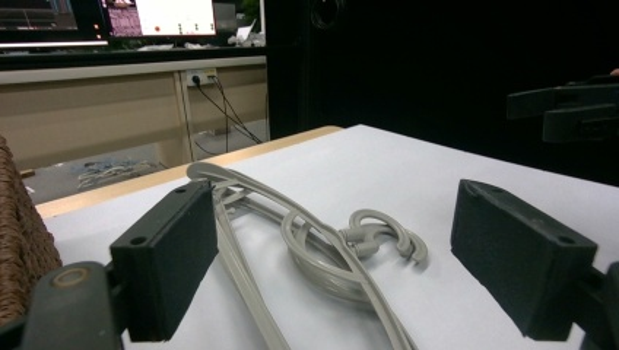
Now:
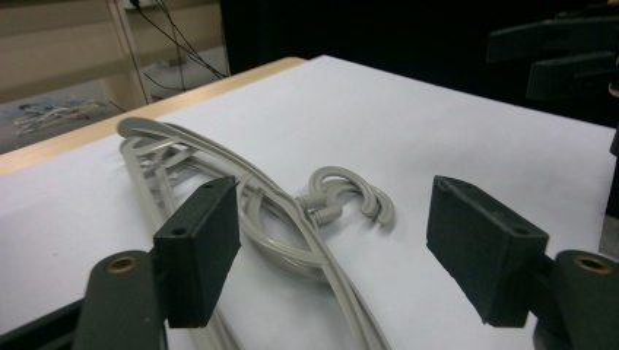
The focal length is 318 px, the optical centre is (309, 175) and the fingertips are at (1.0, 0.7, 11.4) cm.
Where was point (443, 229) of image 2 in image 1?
[471, 235]
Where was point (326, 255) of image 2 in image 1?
[366, 276]
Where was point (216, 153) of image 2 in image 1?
[268, 193]
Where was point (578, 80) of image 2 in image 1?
[587, 125]
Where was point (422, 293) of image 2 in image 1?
[457, 324]
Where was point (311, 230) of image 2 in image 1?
[351, 255]
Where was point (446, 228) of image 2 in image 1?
[474, 234]
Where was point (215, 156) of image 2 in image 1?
[266, 196]
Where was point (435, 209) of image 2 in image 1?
[461, 214]
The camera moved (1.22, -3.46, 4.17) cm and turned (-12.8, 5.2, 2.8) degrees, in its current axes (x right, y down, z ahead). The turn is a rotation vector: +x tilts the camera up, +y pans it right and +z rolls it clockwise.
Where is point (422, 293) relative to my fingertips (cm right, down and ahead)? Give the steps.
Match in image 1: (457, 324)
Lens distortion: small
With the camera's turn undone = (457, 324) rotated by (12.8, -5.2, -2.8) degrees = (419, 235)
Shift in y = 235 − 293 = -58 px
Pixels from centre = 235 − 175 = 60 px
Depth = (focal length × move down − pixels from centre × move ahead) ÷ shift = (318 × (-3.46) − 60 × 4.17) ÷ (-58) = (-1100.28 − 250.2) ÷ (-58) = -1350.48 ÷ (-58) = 23.3 cm
Right of the camera ≈ 8.3 cm
Down from the camera ≈ 8.8 cm
From the fingertips = (right, down, depth) − fingertips = (8.3, 8.8, 23.3) − (1.0, 0.7, 11.4) = (7.3, 8.1, 11.9) cm
Between the fingers? no
